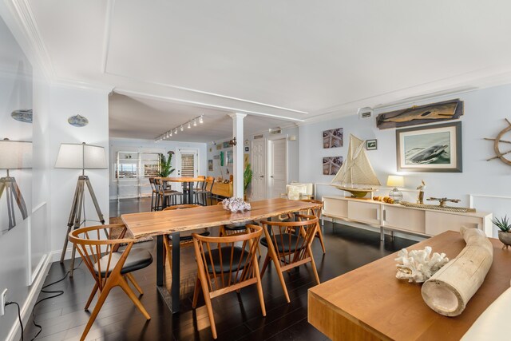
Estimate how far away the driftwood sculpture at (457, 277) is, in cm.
74.5
